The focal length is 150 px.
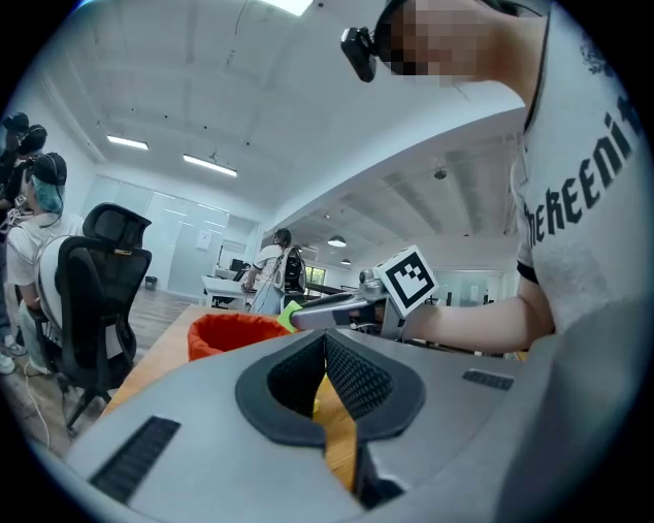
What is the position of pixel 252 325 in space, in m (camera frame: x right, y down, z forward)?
(-0.146, 0.126, 0.275)

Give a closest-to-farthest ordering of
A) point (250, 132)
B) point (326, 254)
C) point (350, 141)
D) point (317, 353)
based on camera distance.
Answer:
1. point (317, 353)
2. point (350, 141)
3. point (250, 132)
4. point (326, 254)

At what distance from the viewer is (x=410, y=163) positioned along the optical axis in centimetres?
115.1

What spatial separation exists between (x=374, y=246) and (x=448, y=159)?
4054 millimetres

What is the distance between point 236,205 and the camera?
12.641 ft

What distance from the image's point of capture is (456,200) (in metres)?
2.802

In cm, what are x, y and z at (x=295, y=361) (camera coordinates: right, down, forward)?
(-1.7, 5.5, 7.6)

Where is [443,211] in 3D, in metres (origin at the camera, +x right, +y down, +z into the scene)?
(2.951, -1.237, 3.314)

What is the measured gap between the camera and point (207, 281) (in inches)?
67.44

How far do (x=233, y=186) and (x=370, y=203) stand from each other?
385.0 centimetres

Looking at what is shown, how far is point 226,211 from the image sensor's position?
367.9cm

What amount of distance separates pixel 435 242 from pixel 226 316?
586.4 centimetres

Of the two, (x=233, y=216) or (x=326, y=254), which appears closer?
(x=233, y=216)

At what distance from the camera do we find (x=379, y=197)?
3.435 meters

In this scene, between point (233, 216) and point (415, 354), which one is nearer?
point (415, 354)

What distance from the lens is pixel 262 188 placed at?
4.060m

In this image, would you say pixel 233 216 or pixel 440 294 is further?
pixel 440 294

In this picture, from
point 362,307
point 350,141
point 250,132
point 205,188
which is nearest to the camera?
point 362,307

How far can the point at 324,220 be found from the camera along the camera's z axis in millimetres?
5017

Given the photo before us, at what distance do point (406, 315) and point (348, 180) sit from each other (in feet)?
5.739

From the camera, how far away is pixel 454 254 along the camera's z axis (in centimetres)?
419.4

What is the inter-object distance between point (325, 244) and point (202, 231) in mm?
4266

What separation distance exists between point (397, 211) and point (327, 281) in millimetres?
3532
